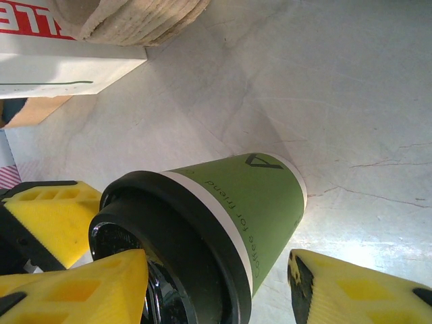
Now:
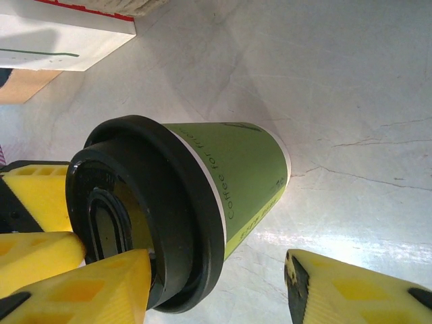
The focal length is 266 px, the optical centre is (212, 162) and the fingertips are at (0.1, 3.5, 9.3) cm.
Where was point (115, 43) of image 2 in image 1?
[127, 68]
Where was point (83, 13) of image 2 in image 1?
[97, 47]
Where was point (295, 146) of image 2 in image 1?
[312, 167]
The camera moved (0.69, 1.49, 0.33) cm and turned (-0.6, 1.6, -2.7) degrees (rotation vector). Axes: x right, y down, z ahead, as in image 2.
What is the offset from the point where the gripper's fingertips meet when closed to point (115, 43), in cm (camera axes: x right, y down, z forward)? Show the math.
Match in image 1: (127, 68)
Lens distortion: small
With the camera's turn undone = (127, 68) rotated by (0.6, -1.6, 2.7) degrees = (123, 60)
Shift in y = 60 − 43 = 17 px
Pixels from centre = 60 − 162 = -102 px
Depth = (focal length × move down − pixels from centre × move ahead) / shift = (266 × 1.49 − (-102) × 0.33) / 17 = (396.34 − (-33.66)) / 17 = 430 / 17 = 25.3 cm
Right of the camera ≈ -9.3 cm
Down from the camera ≈ -11.5 cm
From the fingertips = (right, down, depth) − fingertips = (-9.3, -11.5, 25.3) − (0.1, 3.5, 9.3) = (-9.4, -15.0, 16.0) cm
Between the fingers? no
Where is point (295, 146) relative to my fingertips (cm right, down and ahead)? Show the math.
Match in image 1: (312, 167)
Lens distortion: small
With the camera's turn undone = (312, 167) rotated by (0.6, -1.6, 2.7) degrees = (303, 169)
Shift in y = 169 − 146 = 23 px
Pixels from centre = 169 − 162 = 7 px
Depth = (focal length × move down − pixels from centre × move ahead) / shift = (266 × 1.49 − 7 × 0.33) / 23 = (396.34 − 2.31) / 23 = 394.03 / 23 = 17.1 cm
Right of the camera = (x − centre x) × depth / focal length = (295 − 212) × 17.1 / 266 = 5.3 cm
Down from the camera = (y − centre y) × depth / focal length = (146 − 162) × 17.1 / 266 = -1.0 cm
From the fingertips = (right, down, depth) − fingertips = (5.3, -1.0, 17.1) − (0.1, 3.5, 9.3) = (5.2, -4.5, 7.8) cm
Between the fingers? no
